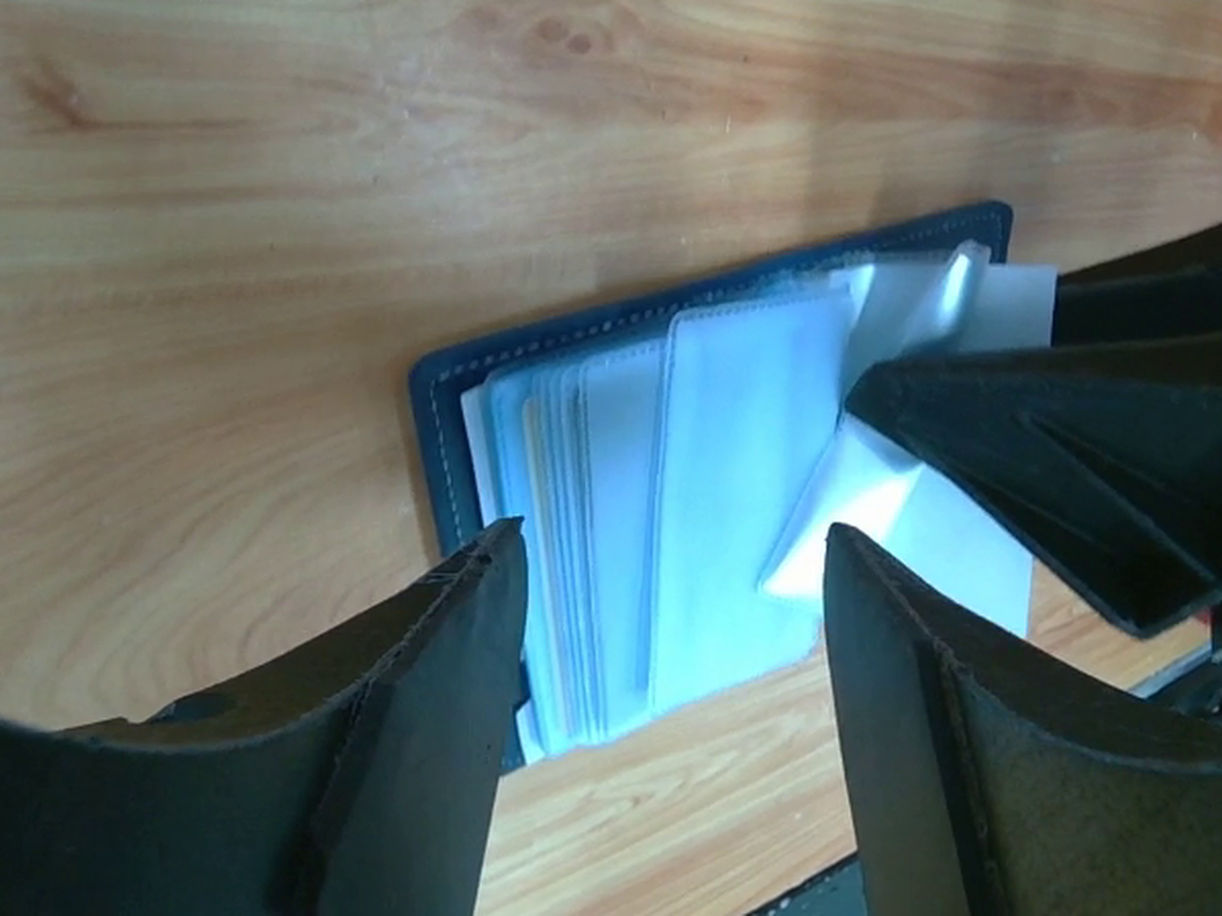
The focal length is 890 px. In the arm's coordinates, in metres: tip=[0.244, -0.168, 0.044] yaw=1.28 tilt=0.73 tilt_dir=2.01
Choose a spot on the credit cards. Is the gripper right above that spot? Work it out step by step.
Credit cards: pixel (551, 519)
Where the gripper would land: (582, 465)
Offset right in the image ≈ -0.007 m
Offset up in the image ≈ -0.011 m
Image right, in the arm's axes = (cos(yaw), sin(yaw)) = (cos(1.28), sin(1.28)) = (0.287, 0.958)
Image up, in the arm's axes = (-sin(yaw), cos(yaw)) = (-0.958, 0.287)
Move = offset right × image right + offset up × image up = -0.007 × (0.287, 0.958) + (-0.011) × (-0.958, 0.287) = (0.009, -0.010) m
Target = tip + move = (0.244, -0.168) + (0.009, -0.010) = (0.253, -0.178) m
Distance to move = √(0.009² + (-0.010)²) = 0.013 m
Lined up (within 0.02 m)? 0.013 < 0.02, so yes
